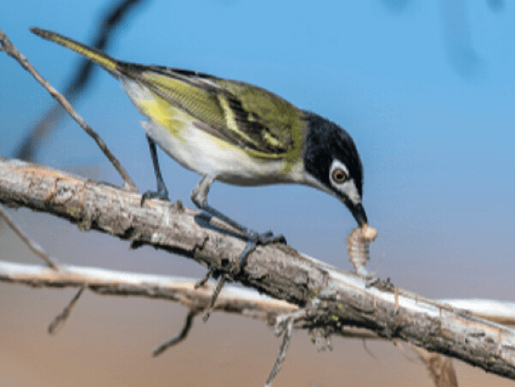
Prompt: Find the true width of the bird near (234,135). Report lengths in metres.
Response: 0.039 m

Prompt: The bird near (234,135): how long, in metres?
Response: 0.108 m

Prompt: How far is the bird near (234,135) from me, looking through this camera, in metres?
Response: 0.206 m

